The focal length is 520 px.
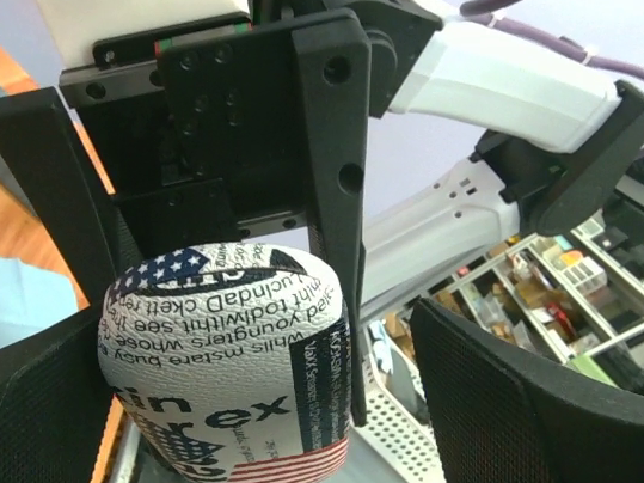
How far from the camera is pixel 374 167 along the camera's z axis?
73.6cm

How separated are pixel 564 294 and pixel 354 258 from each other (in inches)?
185.57

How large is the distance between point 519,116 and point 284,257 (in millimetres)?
278

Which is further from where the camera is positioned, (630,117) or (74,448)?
(630,117)

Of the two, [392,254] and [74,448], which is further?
[392,254]

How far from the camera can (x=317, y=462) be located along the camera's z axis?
0.135 meters

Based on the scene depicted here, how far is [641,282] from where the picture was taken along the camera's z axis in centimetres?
416.9

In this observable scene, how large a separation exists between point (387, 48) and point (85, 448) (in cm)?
20.6

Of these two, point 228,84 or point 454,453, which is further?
point 228,84

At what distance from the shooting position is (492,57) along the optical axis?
0.298m

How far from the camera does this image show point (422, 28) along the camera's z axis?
0.257 m

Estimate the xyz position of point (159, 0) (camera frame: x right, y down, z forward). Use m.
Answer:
(-0.047, -0.069, 0.143)

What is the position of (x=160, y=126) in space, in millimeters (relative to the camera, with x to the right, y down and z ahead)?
(-56, -40, 173)

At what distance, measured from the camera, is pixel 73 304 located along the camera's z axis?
0.426 meters

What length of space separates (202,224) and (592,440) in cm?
15.0

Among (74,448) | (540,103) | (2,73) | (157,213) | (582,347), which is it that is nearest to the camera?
(74,448)

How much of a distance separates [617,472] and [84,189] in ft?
0.459

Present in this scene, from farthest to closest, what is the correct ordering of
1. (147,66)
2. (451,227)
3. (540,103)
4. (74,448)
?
1. (451,227)
2. (540,103)
3. (147,66)
4. (74,448)

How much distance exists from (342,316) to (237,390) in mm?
28

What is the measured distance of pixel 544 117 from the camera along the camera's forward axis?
349mm

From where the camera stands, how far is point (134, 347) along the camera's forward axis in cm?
10.3

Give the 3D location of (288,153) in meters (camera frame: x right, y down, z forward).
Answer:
(-0.012, -0.031, 0.180)

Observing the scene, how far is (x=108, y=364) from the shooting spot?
108 millimetres
